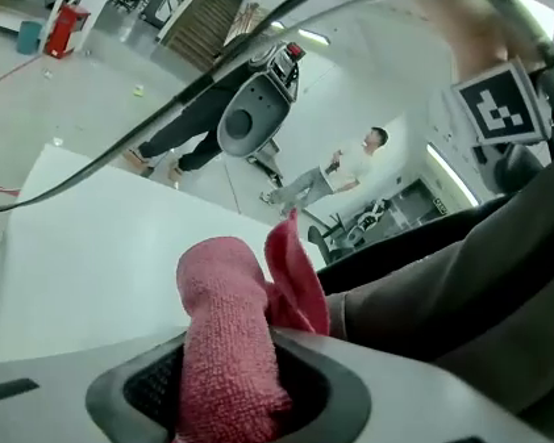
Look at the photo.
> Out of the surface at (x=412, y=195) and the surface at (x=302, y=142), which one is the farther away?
the surface at (x=412, y=195)
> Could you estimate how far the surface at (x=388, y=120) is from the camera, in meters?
around 2.90 m
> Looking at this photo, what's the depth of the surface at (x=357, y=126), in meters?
around 3.17 m
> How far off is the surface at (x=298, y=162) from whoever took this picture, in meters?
around 3.67 m
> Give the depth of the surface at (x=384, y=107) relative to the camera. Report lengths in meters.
around 2.96 m
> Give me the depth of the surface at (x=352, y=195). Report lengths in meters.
around 4.30 m
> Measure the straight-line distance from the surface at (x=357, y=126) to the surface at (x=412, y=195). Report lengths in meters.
around 2.66 m
